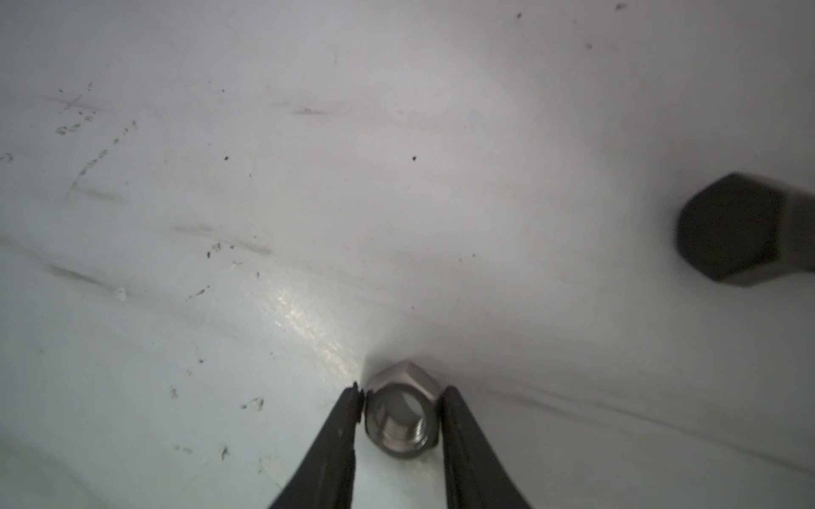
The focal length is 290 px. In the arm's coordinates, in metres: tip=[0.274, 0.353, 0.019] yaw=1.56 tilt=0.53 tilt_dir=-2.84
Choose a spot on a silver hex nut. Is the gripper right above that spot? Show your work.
Silver hex nut: at (403, 419)
Where the gripper would land: (394, 403)
Error right in the picture ≈ 0.003 m
Error up in the picture ≈ -0.005 m
Picture right, in the arm's axes = (cos(yaw), sin(yaw)) = (cos(1.56), sin(1.56)) = (0.011, 1.000)
Picture up, in the arm's axes = (-sin(yaw), cos(yaw)) = (-1.000, 0.011)
Move = error right * picture right + error up * picture up = 0.003 * (0.011, 1.000) + (-0.005) * (-1.000, 0.011) = (0.005, 0.003) m
Goal = tip + move = (0.274, 0.353) + (0.005, 0.003) = (0.279, 0.356) m
Length of the move = sqrt(0.005^2 + 0.003^2) = 0.006 m
Lined up (within 0.02 m)? 0.006 < 0.02, so yes
